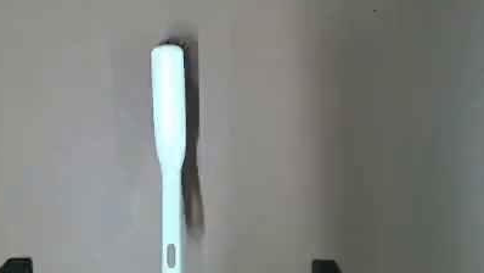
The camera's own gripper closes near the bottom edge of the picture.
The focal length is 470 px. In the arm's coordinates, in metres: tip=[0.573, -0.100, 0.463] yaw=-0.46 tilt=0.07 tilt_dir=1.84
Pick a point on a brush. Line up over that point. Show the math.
Brush: at (169, 132)
Where the gripper would land: (216, 126)
Error right in the picture ~ -0.054 m
Error up in the picture ~ -0.001 m
Picture right, in the arm's axes = (cos(yaw), sin(yaw)) = (cos(-0.46), sin(-0.46)) = (0.896, -0.444)
Picture up, in the arm's axes = (-sin(yaw), cos(yaw)) = (0.444, 0.896)
Move = error right * picture right + error up * picture up = -0.054 * (0.896, -0.444) + (-0.001) * (0.444, 0.896) = (-0.049, 0.023) m
Target = tip + move = (0.573, -0.100) + (-0.049, 0.023) = (0.524, -0.077) m
Length of the move = sqrt((-0.049)**2 + 0.023**2) = 0.054 m
Lined up before the move (within 0.02 m)? 0.054 >= 0.02, so no
